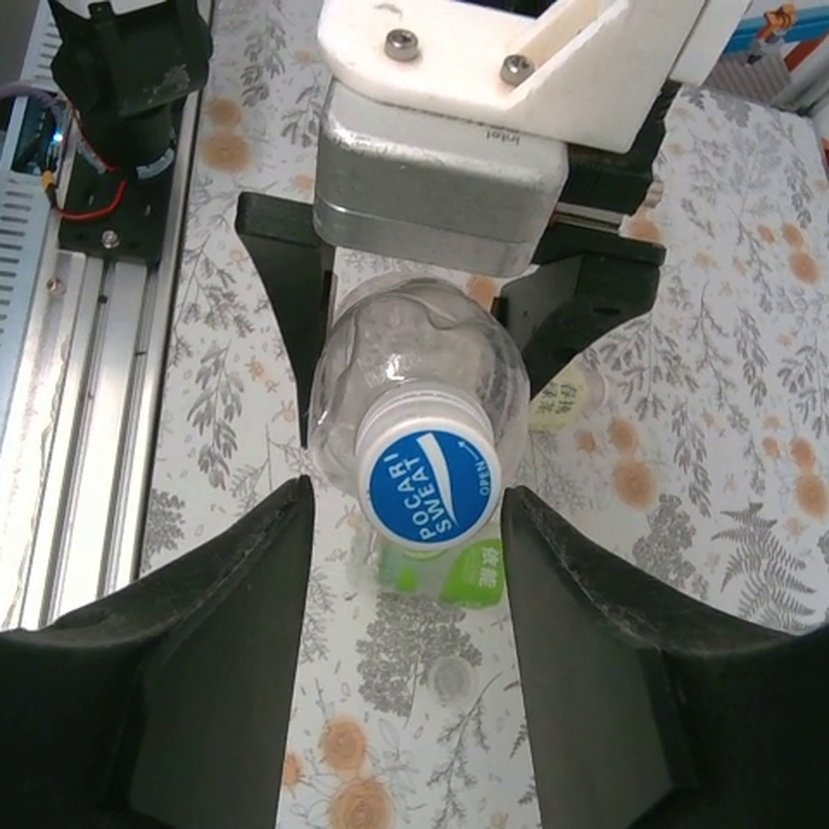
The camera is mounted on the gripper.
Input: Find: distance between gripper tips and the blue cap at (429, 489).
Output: 1.6 cm
